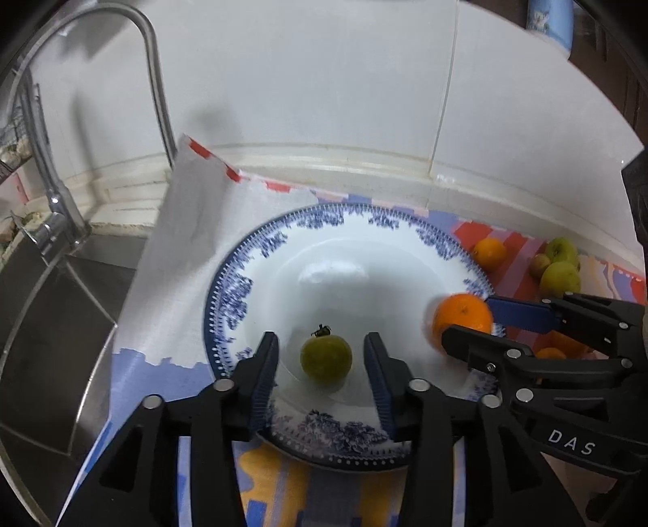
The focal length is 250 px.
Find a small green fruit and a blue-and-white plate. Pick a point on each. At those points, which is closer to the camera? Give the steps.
Small green fruit: pixel (326, 357), depth ≈ 12.4 cm
Blue-and-white plate: pixel (429, 238), depth ≈ 21.2 cm
Comparison: 12.4 < 21.2
Closer: small green fruit
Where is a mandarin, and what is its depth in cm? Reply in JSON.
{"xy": [462, 318], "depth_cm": 12.8}
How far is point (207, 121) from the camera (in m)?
0.214
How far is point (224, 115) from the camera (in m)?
0.209
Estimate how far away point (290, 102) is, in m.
0.196
